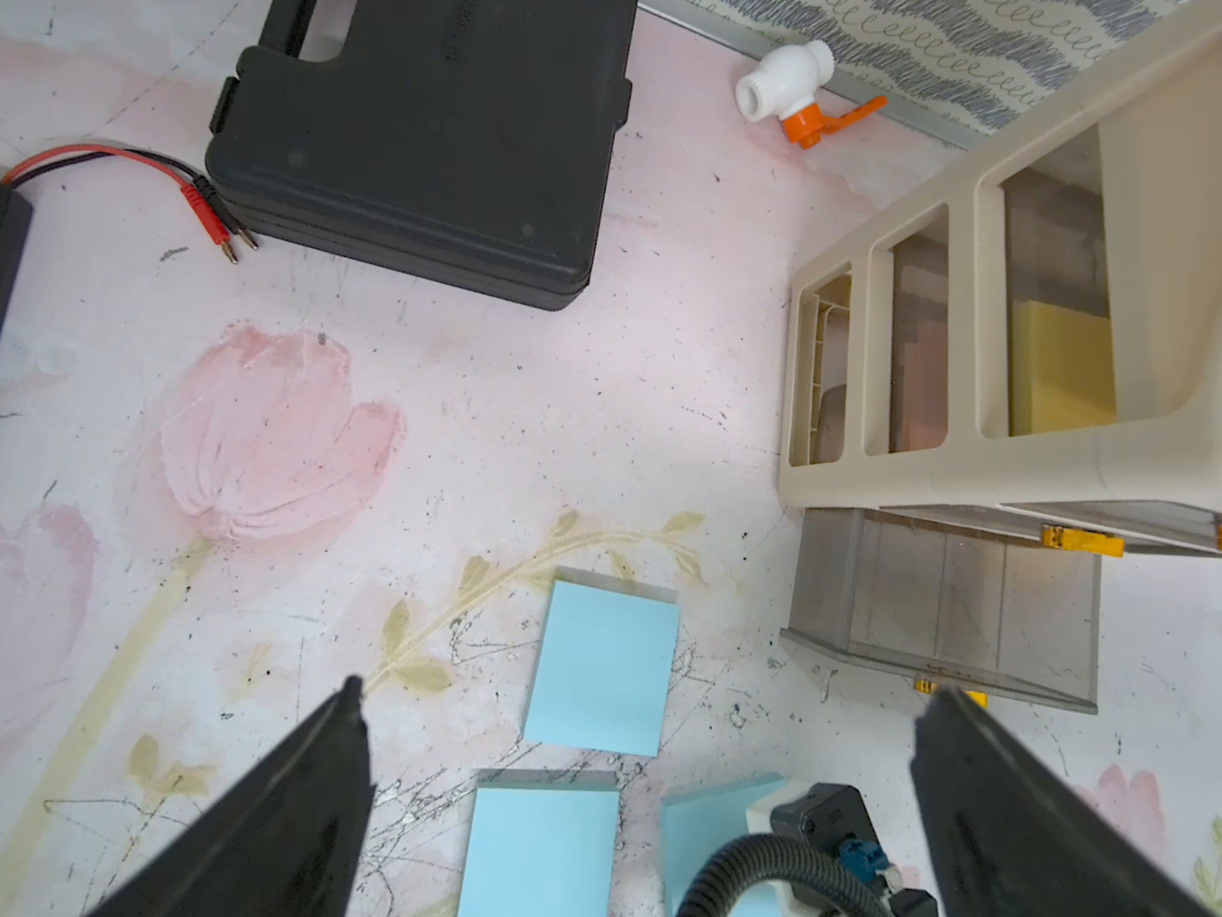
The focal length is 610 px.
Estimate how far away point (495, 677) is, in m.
0.330
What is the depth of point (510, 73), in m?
0.328
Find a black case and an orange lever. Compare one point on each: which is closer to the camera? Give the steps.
Black case: pixel (419, 157), depth ≈ 30.3 cm
Orange lever: pixel (810, 123), depth ≈ 44.6 cm
Comparison: 30.3 < 44.6
Closer to the camera: black case
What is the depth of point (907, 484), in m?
0.286
